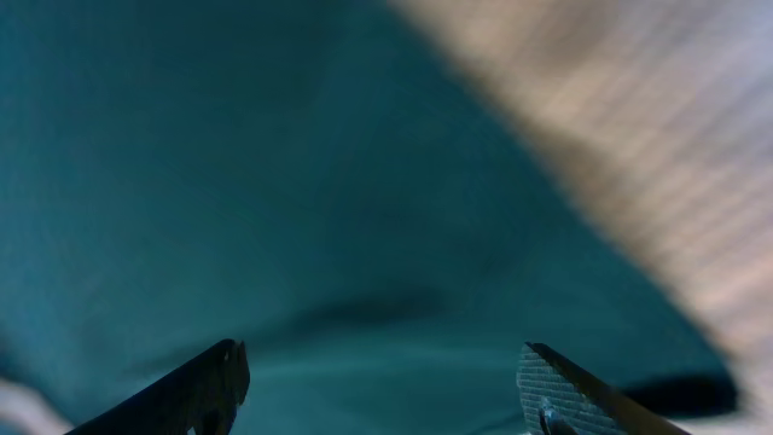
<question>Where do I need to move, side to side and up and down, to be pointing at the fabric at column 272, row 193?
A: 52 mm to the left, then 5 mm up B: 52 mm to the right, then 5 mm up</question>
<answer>A: 52 mm to the left, then 5 mm up</answer>
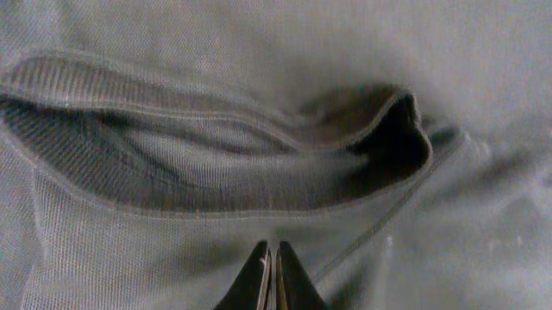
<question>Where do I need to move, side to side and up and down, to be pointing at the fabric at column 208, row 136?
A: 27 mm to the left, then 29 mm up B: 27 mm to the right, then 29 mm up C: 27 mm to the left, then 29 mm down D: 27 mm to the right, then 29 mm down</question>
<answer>A: 27 mm to the left, then 29 mm up</answer>
